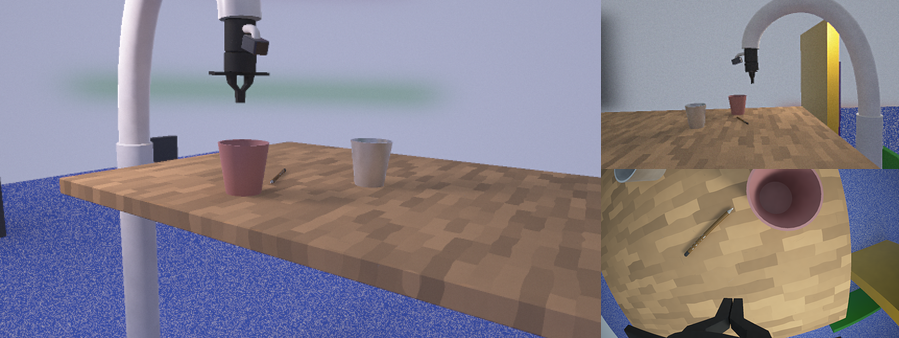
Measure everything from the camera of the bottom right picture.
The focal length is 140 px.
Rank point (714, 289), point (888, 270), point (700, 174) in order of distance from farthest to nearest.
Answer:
point (888, 270), point (714, 289), point (700, 174)

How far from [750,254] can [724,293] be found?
3.95 inches

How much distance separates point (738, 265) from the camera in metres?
0.247

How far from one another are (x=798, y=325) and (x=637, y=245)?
0.425m

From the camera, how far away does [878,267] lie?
2.540 feet

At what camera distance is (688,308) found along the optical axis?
0.288 meters

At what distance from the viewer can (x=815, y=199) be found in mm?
140

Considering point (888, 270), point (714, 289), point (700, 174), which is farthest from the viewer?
point (888, 270)

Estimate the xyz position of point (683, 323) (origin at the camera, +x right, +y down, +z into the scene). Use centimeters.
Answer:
(-17.8, 18.7, 30.7)

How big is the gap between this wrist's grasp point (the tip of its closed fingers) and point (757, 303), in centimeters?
18.4

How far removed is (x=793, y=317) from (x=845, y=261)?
16.9cm

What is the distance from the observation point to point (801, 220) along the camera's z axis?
0.150 m

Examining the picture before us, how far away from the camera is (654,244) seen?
24.1cm

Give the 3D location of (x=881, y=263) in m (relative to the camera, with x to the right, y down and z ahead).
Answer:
(1.120, 0.085, 0.795)

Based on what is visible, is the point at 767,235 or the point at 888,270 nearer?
the point at 767,235

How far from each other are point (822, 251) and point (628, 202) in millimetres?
428

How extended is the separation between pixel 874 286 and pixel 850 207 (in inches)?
30.50

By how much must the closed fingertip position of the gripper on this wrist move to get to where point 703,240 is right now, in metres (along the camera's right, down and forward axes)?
(-0.070, -0.063, 0.134)

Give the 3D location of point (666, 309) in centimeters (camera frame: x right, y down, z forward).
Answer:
(-22.0, 14.7, 29.6)

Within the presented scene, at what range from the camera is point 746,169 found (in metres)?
0.196

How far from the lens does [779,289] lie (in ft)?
0.854

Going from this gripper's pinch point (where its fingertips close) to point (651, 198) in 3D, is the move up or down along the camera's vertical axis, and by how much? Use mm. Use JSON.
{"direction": "up", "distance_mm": 148}

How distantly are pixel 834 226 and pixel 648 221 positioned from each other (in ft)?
1.196

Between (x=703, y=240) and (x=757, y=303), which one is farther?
(x=757, y=303)

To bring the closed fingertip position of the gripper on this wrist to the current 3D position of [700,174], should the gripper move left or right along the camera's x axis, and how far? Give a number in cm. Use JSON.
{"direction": "left", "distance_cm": 7.3}

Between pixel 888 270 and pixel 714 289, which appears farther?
pixel 888 270

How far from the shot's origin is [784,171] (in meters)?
0.153
